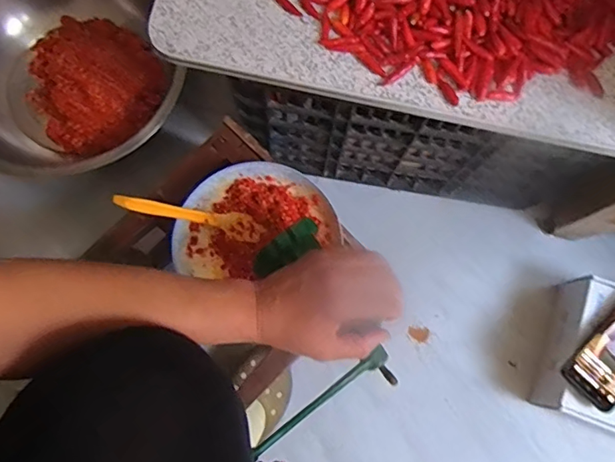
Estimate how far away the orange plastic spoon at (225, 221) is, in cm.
59.0
